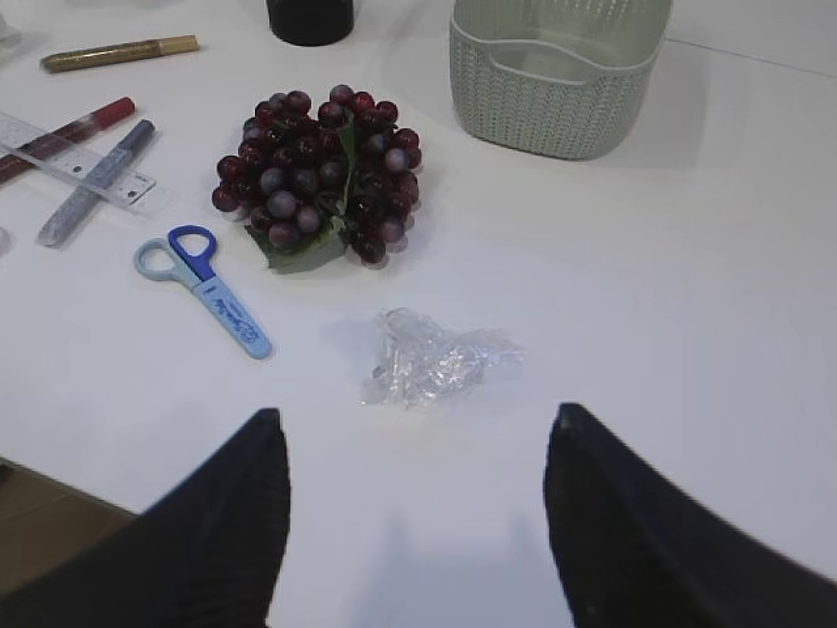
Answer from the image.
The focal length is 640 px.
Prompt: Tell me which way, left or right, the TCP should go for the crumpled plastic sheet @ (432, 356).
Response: right

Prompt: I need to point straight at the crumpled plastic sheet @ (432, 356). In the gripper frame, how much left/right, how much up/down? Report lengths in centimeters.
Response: 1.4 centimeters to the right, then 12.4 centimeters down

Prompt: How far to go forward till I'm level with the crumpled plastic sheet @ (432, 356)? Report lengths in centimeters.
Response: 23.6 centimeters

